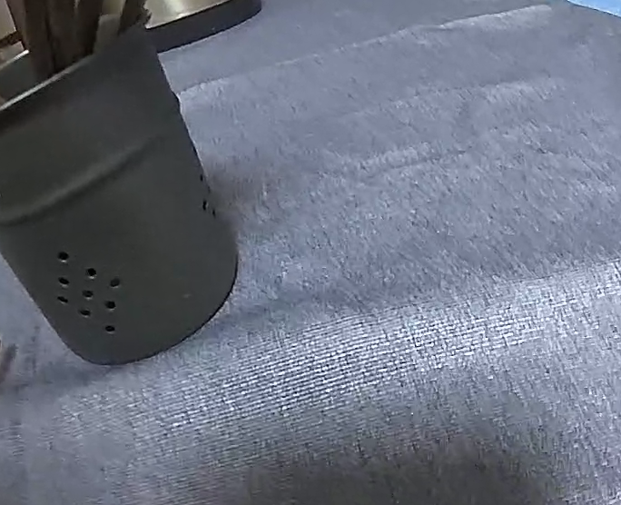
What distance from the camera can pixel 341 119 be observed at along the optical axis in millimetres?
288

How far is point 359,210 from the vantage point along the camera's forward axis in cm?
22.0

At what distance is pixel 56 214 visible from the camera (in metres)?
0.141

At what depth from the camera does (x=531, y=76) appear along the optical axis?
29.4 centimetres

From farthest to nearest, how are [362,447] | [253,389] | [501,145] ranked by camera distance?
[501,145] → [253,389] → [362,447]

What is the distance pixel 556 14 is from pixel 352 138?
0.237 m

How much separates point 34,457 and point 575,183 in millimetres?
226

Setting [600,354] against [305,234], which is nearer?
[600,354]

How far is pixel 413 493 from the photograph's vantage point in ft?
0.411

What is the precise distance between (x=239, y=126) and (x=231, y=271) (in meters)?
0.135

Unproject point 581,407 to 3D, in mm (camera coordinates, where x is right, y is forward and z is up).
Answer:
(74, 134, -38)

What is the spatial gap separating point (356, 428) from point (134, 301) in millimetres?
77

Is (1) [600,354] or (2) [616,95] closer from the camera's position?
(1) [600,354]

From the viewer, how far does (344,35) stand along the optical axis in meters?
0.405

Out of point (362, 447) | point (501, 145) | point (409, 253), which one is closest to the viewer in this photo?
point (362, 447)

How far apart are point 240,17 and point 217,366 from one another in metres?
0.425

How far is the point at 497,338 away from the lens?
6.17 inches

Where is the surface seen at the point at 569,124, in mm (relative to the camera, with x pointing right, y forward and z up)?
(123, 247, 68)

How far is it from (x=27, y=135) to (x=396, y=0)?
1.391 feet

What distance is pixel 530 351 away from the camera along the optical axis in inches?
5.94

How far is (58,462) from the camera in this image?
155 millimetres

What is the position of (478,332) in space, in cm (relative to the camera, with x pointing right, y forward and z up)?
(5.0, 16.0, -2.2)

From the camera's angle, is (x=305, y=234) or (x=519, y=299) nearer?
(x=519, y=299)
